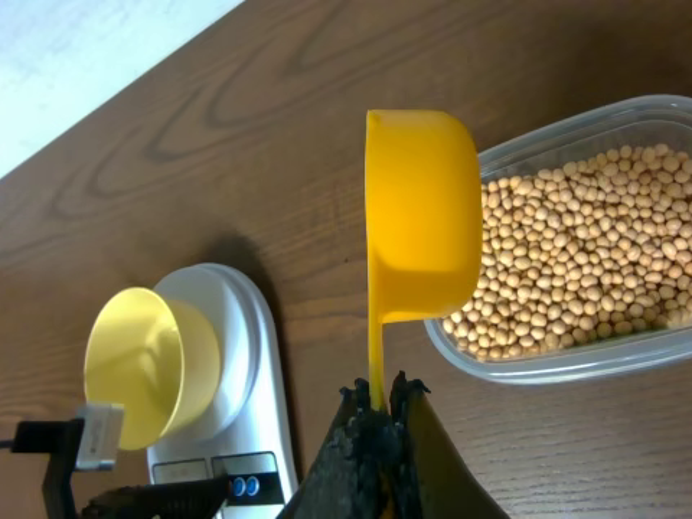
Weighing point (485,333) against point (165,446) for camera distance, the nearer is point (485,333).
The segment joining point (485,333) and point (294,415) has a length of 19.5 cm.
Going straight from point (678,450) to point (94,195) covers 60.3 cm.
